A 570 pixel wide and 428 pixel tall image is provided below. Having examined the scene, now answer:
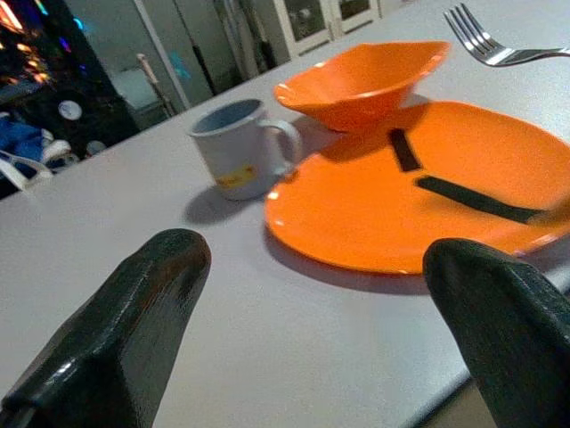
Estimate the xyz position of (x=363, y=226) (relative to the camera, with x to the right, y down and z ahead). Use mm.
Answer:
(55, 9, 265)

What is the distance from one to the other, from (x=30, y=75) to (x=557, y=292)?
131.5cm

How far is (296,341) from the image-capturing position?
20.7 centimetres

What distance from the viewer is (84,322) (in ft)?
0.20

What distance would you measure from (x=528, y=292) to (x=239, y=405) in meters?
0.16

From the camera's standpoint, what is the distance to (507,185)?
0.25m

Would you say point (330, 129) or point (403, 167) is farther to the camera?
point (330, 129)

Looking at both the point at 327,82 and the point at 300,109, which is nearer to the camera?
the point at 300,109

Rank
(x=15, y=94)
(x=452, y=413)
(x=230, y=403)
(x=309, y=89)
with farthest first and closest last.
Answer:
1. (x=15, y=94)
2. (x=309, y=89)
3. (x=230, y=403)
4. (x=452, y=413)

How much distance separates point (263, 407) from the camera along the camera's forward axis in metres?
0.18

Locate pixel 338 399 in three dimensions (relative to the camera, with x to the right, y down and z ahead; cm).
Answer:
(2.5, 8.9, 17.4)

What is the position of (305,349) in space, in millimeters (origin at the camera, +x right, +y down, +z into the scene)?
(10, 74, 201)

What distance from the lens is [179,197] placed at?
0.41 meters

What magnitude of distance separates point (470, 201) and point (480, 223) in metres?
0.02

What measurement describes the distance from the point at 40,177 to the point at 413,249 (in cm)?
68.7

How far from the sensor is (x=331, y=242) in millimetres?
257

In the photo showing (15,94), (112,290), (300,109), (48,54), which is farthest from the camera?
(48,54)

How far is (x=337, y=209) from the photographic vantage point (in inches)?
11.44

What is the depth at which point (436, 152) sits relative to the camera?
1.007 ft

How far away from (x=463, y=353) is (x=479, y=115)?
0.29 metres

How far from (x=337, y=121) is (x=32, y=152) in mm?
704

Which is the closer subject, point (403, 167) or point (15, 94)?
point (403, 167)

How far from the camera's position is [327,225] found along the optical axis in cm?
27.8
